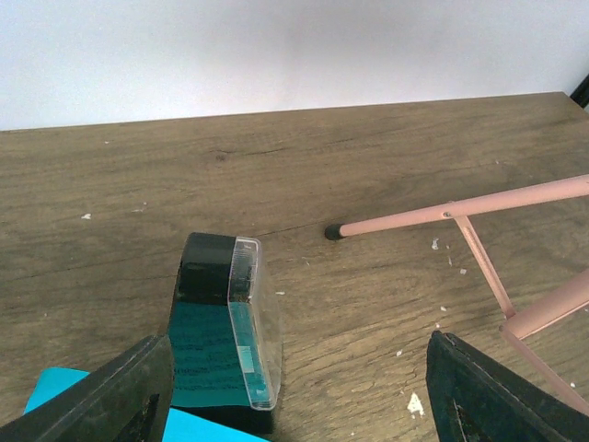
Q: How far are the fingers' ends from the pink music stand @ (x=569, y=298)? Give it in millimeters.
A: 306
Q: How far away along the pointing direction is the metronome from the gripper fingertips? Give it in millimeters.
A: 67
Q: Work out how far left or right the metronome is from the claw. Give it in millimeters.
A: 36 to the left
